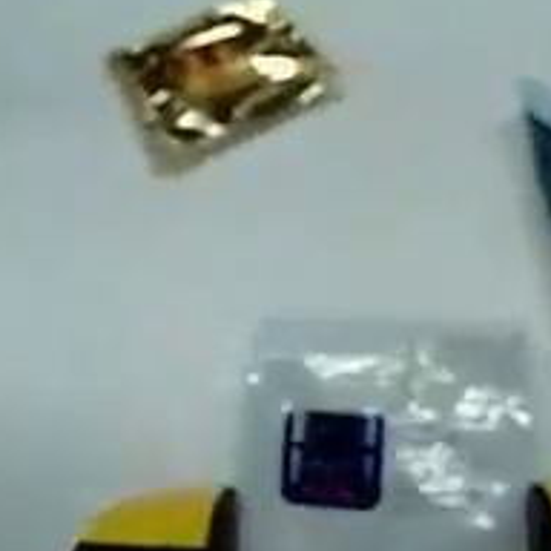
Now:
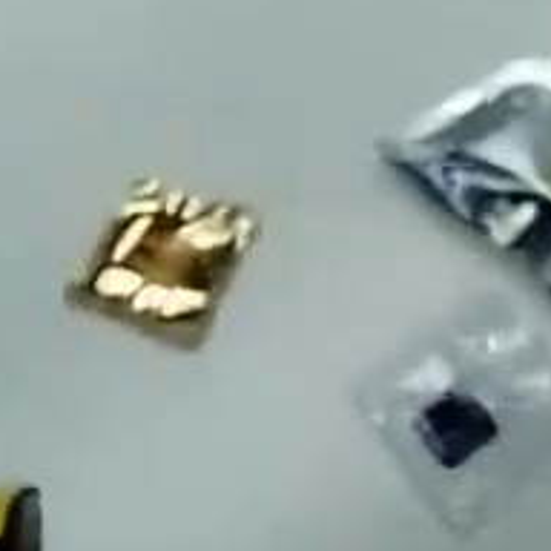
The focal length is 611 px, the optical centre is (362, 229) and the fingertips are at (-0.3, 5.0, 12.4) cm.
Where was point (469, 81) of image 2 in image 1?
out of view
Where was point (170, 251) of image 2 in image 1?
[229, 68]
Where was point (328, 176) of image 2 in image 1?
[449, 97]
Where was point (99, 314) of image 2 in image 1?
[122, 91]
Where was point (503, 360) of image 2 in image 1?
[463, 429]
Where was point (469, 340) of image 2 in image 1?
[442, 373]
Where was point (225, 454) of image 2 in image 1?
[104, 293]
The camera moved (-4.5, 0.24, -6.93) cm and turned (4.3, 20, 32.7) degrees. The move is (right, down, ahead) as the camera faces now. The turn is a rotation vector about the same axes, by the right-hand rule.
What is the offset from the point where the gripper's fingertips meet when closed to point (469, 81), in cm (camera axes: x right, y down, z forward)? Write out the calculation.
Match in image 1: out of view, so can't triangulate
Depth ≈ 29.2 cm
Right of the camera ≈ 5.2 cm
Down from the camera ≈ -7.3 cm
From the fingertips = (right, down, depth) - fingertips = (5.2, -7.3, 29.2) - (-0.3, 5.0, 12.4) = (5.5, -12.3, 16.8) cm
Is that point where the fingertips would close? no
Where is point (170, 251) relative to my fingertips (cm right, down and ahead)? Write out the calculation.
Match in image 1: (229, 68)
Lens distortion: small
With the camera's turn undone = (229, 68) rotated by (-4.3, -20, -32.7) degrees = (-77, 269)
Shift in x = -77 - 170 = -247 px
Pixels from centre = -77 - 362 = -439 px
Depth = (focal length * move right - pixels from centre * move ahead) / shift = (611 * (-4.5) - (-439) * (-6.93)) / (-247) = (-2749.5 - 3042.27) / (-247) = -5791.77 / (-247) = 23.4 cm
Right of the camera ≈ -7.7 cm
Down from the camera ≈ 0.9 cm
From the fingertips = (right, down, depth) - fingertips = (-7.7, 0.9, 23.4) - (-0.3, 5.0, 12.4) = (-7.4, -4.1, 11.0) cm
Is that point where the fingertips would close? no
